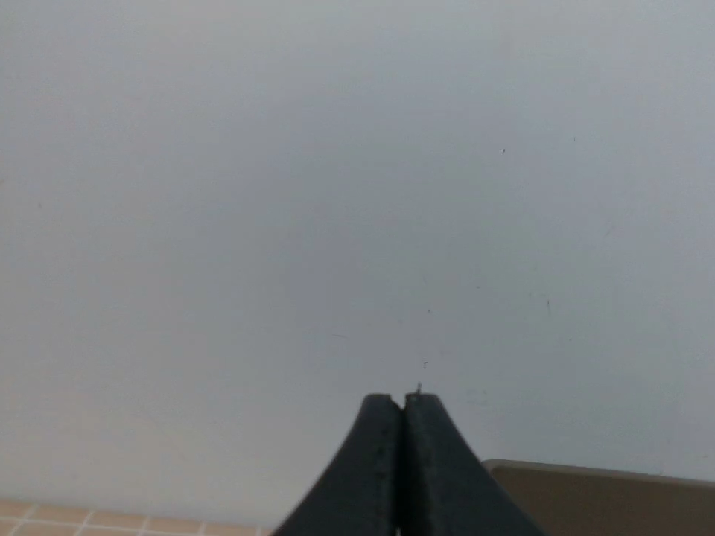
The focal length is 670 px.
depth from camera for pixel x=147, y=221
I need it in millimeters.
About 590 millimeters
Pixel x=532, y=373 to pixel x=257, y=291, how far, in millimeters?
About 257 millimeters
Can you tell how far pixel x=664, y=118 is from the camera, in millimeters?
About 565 millimeters
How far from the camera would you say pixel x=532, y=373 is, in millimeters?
About 601 millimeters
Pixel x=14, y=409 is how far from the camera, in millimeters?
About 614 millimeters
